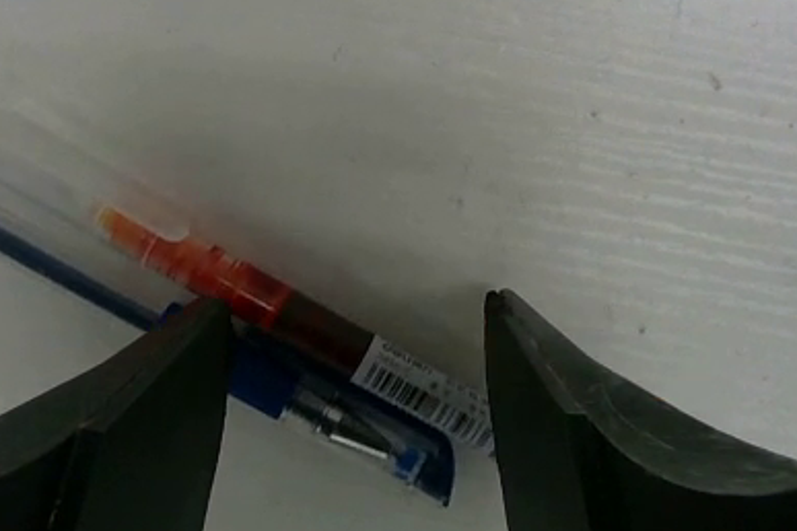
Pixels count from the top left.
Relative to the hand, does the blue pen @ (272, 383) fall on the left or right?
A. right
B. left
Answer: B. left
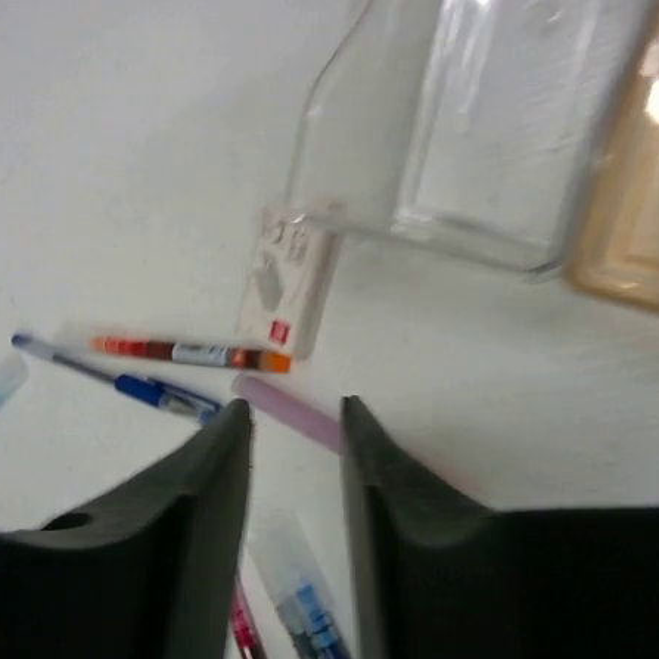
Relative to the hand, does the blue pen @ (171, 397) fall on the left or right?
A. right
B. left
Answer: B. left
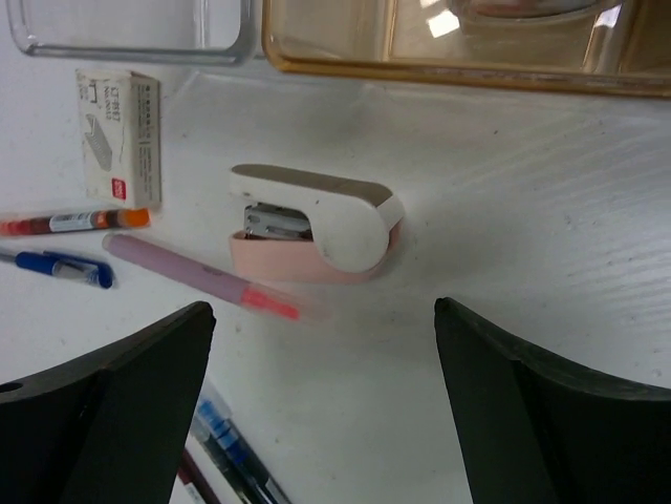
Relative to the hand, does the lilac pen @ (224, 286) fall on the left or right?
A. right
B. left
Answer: B. left
